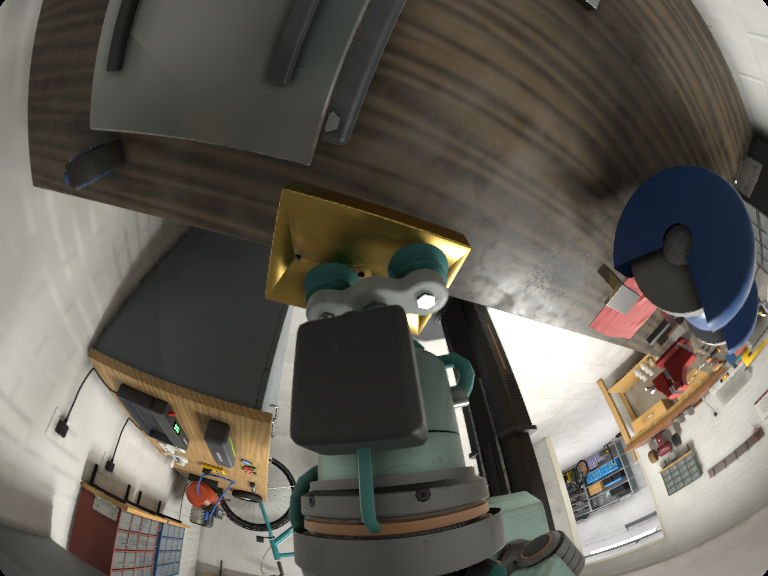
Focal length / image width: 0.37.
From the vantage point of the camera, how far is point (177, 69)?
0.103 meters

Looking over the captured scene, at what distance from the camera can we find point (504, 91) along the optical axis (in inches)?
8.62

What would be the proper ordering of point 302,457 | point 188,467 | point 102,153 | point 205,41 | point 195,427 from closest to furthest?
point 205,41 → point 102,153 → point 195,427 → point 188,467 → point 302,457

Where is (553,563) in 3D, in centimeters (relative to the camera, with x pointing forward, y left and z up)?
(23.7, -26.1, -42.4)

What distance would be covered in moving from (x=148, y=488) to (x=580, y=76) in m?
1.883

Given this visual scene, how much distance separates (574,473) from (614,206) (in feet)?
28.529

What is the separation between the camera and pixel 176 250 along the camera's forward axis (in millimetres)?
923

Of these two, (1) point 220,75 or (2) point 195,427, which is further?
(2) point 195,427

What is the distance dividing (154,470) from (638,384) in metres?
4.299

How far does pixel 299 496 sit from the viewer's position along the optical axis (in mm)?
80

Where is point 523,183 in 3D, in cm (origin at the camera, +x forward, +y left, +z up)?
(28.1, -15.6, 11.7)

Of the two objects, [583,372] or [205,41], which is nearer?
[205,41]

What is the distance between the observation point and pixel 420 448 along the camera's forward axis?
0.237 feet

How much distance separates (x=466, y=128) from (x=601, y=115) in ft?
0.580

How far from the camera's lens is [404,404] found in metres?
0.058

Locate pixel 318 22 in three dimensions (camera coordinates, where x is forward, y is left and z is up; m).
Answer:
(0.101, 0.034, 0.138)

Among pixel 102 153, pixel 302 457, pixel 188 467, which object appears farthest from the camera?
pixel 302 457

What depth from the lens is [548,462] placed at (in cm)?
309.3

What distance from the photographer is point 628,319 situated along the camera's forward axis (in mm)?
443

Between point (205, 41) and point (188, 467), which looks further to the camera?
point (188, 467)

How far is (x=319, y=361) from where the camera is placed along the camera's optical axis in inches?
2.75

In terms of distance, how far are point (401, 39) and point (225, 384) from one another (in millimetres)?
788

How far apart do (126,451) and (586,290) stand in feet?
4.924
